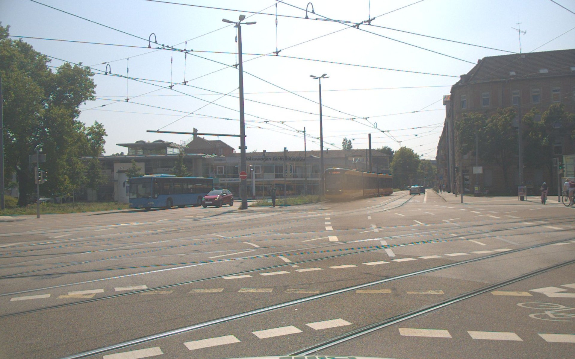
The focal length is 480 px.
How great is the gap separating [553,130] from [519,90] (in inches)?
277

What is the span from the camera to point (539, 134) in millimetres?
60103

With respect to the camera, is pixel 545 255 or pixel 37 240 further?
pixel 37 240

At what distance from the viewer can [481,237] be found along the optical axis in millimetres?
13254

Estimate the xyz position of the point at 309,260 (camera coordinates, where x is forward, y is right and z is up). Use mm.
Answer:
(10135, 367, -1673)

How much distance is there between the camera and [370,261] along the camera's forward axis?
31.1ft

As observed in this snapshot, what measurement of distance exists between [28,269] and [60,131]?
4951 centimetres

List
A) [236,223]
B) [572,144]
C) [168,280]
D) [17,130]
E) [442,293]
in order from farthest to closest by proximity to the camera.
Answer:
1. [572,144]
2. [17,130]
3. [236,223]
4. [168,280]
5. [442,293]

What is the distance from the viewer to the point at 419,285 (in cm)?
703

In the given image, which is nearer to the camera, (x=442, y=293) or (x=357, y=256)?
(x=442, y=293)

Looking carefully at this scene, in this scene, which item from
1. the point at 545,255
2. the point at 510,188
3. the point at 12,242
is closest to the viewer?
the point at 545,255

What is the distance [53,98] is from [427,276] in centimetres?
5945

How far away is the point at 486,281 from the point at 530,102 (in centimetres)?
6936

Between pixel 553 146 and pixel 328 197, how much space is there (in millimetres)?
37540

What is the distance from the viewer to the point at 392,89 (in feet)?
75.9

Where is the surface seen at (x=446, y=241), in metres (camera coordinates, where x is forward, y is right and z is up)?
(12.23, 3.89, -1.58)

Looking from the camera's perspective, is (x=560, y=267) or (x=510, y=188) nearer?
(x=560, y=267)

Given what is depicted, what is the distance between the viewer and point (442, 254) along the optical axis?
1013 centimetres

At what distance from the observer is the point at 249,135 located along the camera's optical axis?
36.4m

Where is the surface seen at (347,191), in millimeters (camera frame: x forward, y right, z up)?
(50895, 5808, -1489)

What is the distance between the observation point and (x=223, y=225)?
67.1ft

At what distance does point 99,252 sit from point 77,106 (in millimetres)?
55108

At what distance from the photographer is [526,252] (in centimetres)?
1003
